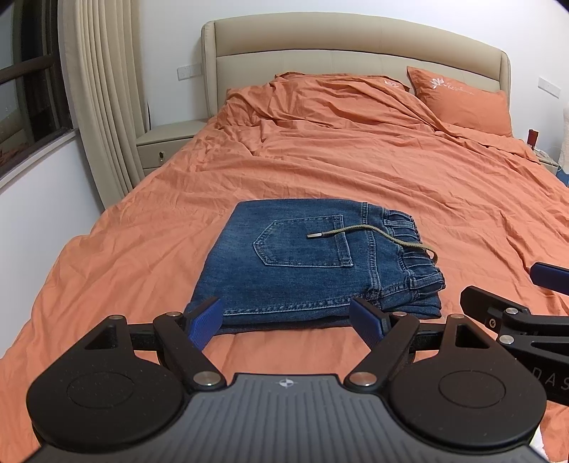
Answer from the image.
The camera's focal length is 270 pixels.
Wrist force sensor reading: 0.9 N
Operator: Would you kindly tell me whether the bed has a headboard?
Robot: Yes, the bed has a headboard.
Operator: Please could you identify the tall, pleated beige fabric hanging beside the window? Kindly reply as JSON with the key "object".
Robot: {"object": "curtain"}
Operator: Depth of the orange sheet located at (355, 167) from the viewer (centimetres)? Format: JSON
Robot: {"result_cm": 65}
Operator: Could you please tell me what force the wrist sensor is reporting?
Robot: 0.9 N
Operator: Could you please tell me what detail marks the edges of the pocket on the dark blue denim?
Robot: Visible lines of stitching
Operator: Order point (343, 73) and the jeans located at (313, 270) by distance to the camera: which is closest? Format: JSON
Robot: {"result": "jeans located at (313, 270)"}
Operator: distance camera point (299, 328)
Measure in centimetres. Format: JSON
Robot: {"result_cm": 30}
